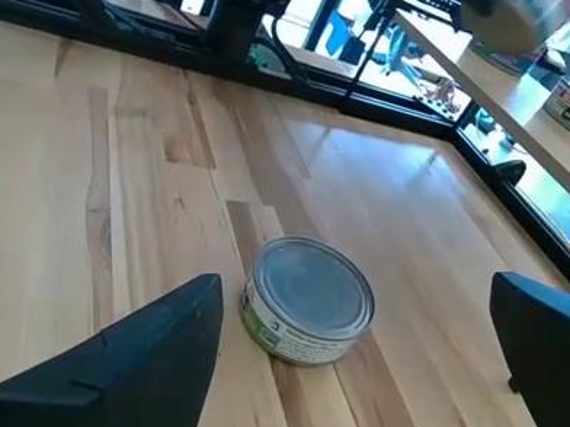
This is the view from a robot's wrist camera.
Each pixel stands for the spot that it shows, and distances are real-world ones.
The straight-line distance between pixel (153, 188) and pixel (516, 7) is thirty-two centimetres.
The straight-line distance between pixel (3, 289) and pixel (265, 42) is forty-four centimetres.
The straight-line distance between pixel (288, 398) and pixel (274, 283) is seven centimetres.
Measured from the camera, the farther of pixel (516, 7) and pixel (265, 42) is pixel (265, 42).
